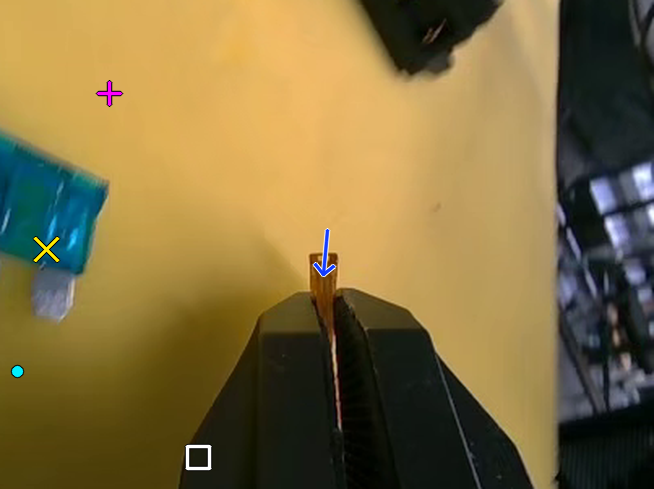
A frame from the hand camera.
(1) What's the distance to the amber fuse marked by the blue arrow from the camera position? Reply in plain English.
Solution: The z-distance from the camera to the amber fuse marked by the blue arrow is 10.7 centimetres.
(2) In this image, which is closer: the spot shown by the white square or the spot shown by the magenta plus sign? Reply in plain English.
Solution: In the comparison between the spot shown by the white square and the spot shown by the magenta plus sign, the closer to the camera is the spot shown by the white square.
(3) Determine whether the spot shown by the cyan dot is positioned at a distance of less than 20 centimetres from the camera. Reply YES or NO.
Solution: YES
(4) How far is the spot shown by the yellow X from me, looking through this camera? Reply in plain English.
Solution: From where the picture was taken, the spot shown by the yellow X is about 7.5 centimetres away.
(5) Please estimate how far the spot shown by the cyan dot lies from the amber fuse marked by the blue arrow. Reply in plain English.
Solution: Measured point to point, the spot shown by the cyan dot and the amber fuse marked by the blue arrow are 5.2 centimetres apart.
